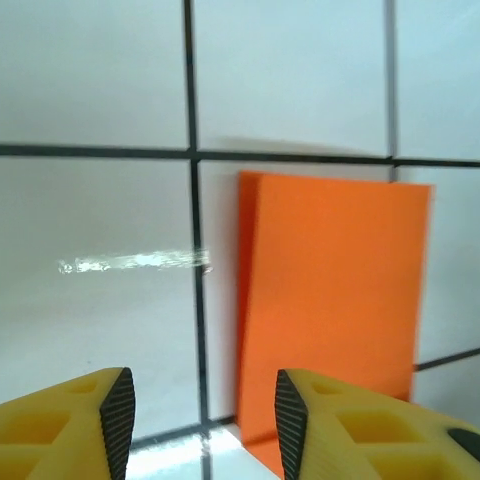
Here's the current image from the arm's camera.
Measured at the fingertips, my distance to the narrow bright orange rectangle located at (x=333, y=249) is 3.5 inches.
